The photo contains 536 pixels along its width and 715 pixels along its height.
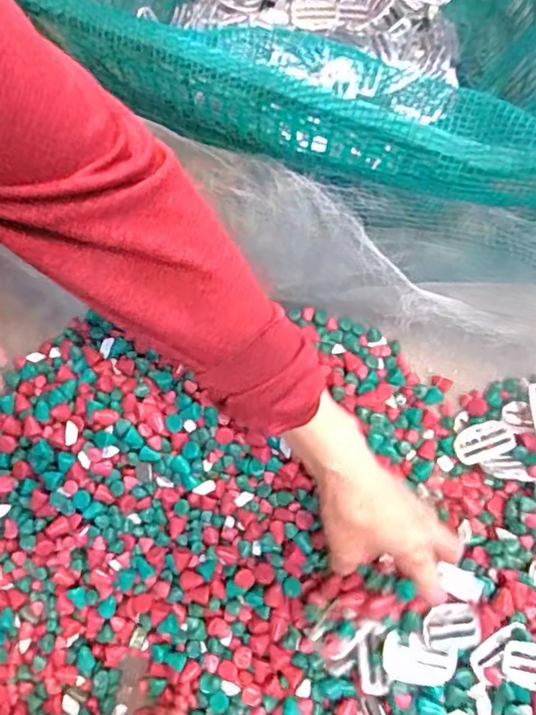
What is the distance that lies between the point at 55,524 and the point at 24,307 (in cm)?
19.2

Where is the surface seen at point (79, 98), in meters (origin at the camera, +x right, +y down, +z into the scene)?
(-0.077, -0.103, 0.232)

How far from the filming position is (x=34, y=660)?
0.412 m

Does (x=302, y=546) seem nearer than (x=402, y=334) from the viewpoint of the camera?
Yes

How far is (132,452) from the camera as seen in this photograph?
451mm

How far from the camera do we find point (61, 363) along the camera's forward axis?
47.2 cm

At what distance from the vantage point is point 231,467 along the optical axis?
1.539ft

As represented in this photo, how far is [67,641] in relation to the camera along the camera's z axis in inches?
16.64

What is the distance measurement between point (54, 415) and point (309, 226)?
0.801ft

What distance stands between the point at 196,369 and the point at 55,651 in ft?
0.872

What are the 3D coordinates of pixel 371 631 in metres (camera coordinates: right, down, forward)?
(0.068, 0.188, 0.394)

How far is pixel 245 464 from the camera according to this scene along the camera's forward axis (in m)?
0.465

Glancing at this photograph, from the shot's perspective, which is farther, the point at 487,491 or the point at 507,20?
the point at 507,20

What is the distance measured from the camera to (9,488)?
432 millimetres

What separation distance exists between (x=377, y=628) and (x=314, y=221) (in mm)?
283

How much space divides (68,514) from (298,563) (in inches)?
7.12

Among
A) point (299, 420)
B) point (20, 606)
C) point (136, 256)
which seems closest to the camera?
point (136, 256)

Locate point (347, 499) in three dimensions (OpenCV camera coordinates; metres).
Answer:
(0.047, 0.091, 0.364)

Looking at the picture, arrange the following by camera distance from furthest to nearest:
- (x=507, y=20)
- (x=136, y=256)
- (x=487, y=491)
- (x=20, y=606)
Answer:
(x=507, y=20)
(x=487, y=491)
(x=20, y=606)
(x=136, y=256)

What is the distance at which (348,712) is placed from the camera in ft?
1.300

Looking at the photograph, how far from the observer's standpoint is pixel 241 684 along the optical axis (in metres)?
0.404

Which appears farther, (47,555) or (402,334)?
(402,334)

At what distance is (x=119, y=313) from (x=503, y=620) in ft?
1.100
